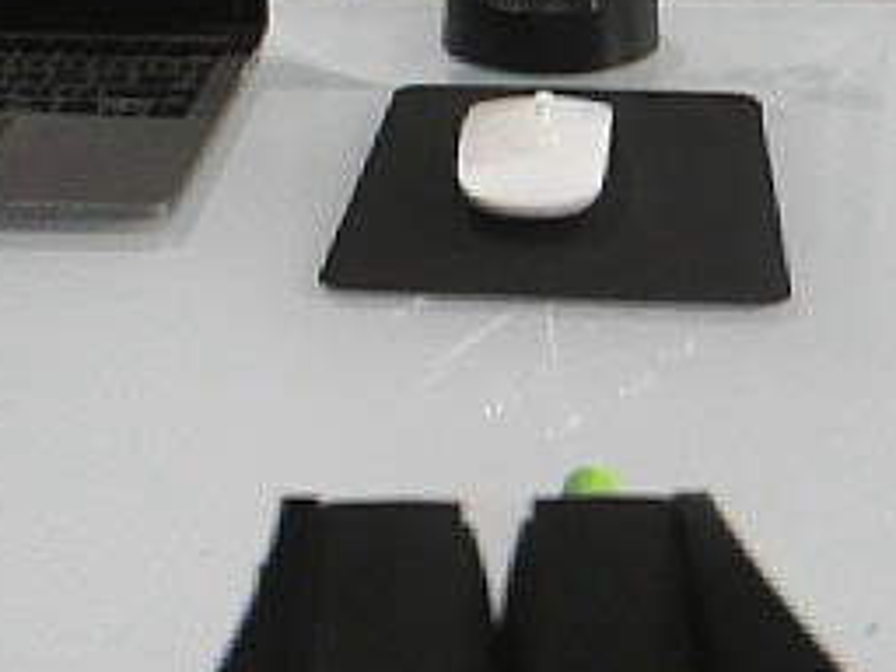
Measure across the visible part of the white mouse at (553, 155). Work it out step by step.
Physical size ≈ 5.5 cm
Endpoints: (460, 155), (607, 155)
Apparent size = 607 - 460 = 147 px
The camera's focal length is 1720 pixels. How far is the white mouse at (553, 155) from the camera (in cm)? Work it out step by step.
Distance from the camera = focal length × physical size / apparent size = 1720 × 5.5 / 147 = 64.4 cm
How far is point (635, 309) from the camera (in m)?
0.584
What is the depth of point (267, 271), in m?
0.610
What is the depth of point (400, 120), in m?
0.746
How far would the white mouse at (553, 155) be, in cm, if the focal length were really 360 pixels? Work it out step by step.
Distance from the camera = focal length × physical size / apparent size = 360 × 5.5 / 147 = 13.5 cm
